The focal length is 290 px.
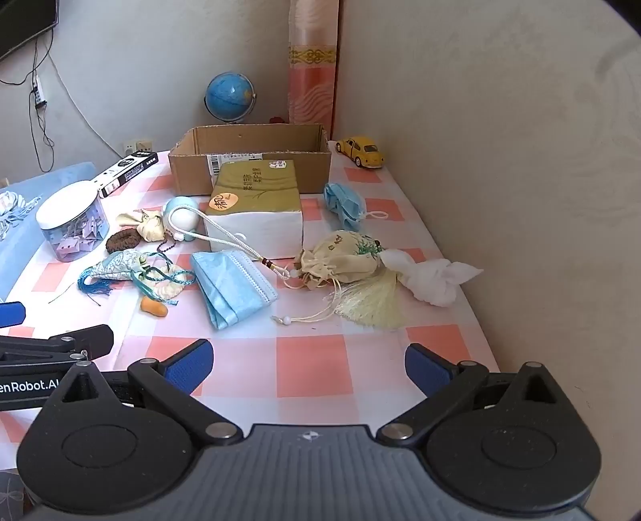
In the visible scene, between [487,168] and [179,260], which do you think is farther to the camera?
[179,260]

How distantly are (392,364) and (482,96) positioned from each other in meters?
0.277

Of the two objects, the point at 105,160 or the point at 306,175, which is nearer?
the point at 306,175

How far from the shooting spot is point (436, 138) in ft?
1.095

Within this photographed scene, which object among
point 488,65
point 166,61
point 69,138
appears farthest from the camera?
point 69,138

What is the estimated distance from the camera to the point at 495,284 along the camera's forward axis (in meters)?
0.247

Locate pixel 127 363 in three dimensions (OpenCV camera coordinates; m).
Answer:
(-0.154, 0.075, 0.210)

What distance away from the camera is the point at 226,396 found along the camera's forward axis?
199 millimetres

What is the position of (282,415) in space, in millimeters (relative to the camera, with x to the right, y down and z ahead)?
(-19, 98, 191)

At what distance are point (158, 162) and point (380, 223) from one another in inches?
17.76

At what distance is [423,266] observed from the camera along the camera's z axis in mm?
265

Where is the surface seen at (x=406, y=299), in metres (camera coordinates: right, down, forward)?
(0.092, 0.024, 0.276)

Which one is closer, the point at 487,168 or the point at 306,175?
the point at 487,168

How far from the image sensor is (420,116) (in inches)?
14.36

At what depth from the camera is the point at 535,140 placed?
17.4cm

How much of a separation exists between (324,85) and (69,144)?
1.373 meters

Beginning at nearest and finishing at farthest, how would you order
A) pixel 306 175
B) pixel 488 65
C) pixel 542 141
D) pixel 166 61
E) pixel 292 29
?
pixel 542 141
pixel 488 65
pixel 306 175
pixel 292 29
pixel 166 61

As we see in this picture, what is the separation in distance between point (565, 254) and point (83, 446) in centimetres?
26.8

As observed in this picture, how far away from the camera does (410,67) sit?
1.197 ft

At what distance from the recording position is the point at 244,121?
1.242 meters

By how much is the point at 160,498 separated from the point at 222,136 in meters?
0.529

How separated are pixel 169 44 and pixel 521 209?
144.7 centimetres

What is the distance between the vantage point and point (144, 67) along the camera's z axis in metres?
0.966
